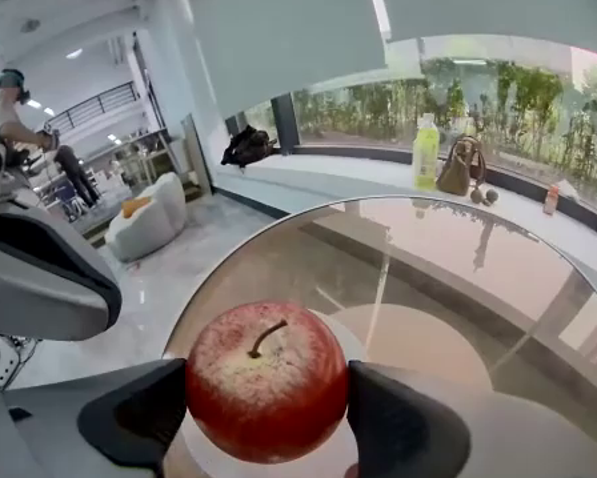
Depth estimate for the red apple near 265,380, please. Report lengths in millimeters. 58 millimeters
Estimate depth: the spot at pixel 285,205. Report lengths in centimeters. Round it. 132 centimeters
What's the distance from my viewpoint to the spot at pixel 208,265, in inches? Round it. 45 inches
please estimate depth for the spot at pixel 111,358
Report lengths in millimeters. 610 millimeters
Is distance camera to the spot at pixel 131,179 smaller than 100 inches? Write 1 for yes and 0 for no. 0
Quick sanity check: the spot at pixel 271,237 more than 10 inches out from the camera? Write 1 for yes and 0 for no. 1
